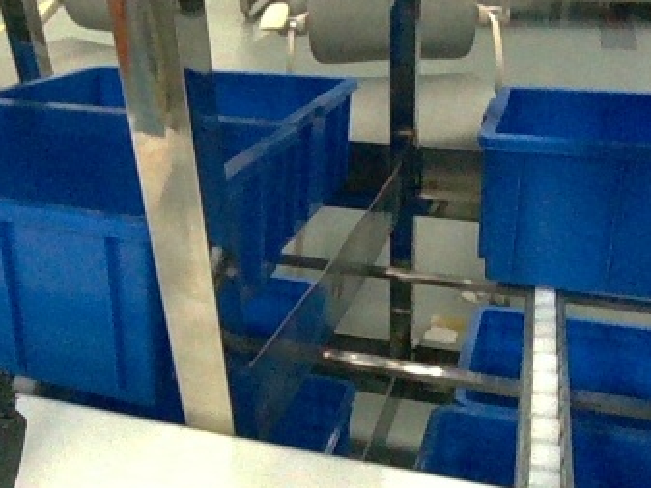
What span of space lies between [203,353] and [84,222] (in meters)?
0.14

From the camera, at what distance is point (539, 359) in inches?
28.81

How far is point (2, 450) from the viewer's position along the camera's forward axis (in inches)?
3.61

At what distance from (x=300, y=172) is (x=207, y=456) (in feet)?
1.51

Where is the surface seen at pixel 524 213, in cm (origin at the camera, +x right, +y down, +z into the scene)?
(20.8, -3.3, 83.4)

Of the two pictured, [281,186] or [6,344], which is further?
[281,186]

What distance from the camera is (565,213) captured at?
81.8cm

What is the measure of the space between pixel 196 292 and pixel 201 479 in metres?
0.13

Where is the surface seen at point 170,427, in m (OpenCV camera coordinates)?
(-0.107, 0.127, 0.537)

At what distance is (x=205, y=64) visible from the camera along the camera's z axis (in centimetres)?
42.3

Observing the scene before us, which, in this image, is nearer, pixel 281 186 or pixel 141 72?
pixel 141 72

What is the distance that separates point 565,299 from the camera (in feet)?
2.82

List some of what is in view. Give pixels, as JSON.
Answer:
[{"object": "steel conveyor", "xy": [149, 33]}]

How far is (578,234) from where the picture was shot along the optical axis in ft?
2.70

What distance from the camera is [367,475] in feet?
1.65

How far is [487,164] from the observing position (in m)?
0.83

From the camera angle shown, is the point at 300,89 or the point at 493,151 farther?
the point at 300,89

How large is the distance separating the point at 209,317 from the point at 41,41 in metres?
0.96
